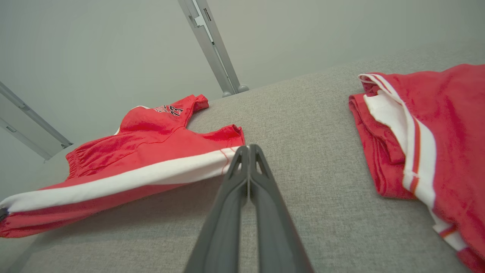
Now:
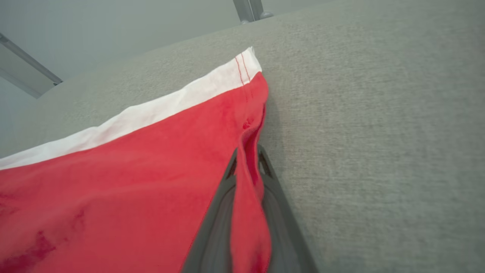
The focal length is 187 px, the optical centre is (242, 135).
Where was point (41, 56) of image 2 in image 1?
[56, 122]
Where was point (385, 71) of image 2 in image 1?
[280, 127]
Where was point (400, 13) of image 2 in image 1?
[298, 93]
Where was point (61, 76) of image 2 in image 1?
[69, 138]
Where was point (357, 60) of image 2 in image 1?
[269, 122]
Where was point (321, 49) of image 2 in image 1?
[253, 116]
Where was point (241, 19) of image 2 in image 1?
[223, 91]
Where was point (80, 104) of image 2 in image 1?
hidden
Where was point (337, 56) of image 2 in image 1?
[260, 120]
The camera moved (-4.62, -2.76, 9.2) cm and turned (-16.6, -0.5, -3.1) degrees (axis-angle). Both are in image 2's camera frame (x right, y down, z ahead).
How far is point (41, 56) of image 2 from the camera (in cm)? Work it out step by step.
Same point in image 1: (56, 122)
Lens distortion: too large to triangulate
Estimated depth ≈ 78.2 cm
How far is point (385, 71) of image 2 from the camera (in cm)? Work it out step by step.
Same point in image 1: (280, 127)
Lens distortion: small
Without the rotation = (280, 127) rotated by (16.6, 0.5, 3.1) degrees = (286, 73)
Shift in x = 286 − 385 = -99 px
Pixels from centre = 286 − 242 = 44 px
Depth = (focal length × move right − pixels from centre × move ahead) / shift = (187 × (-4.62) − 44 × 9.2) / (-99) = (-863.94 − 404.8) / (-99) = -1268.74 / (-99) = 12.8 cm
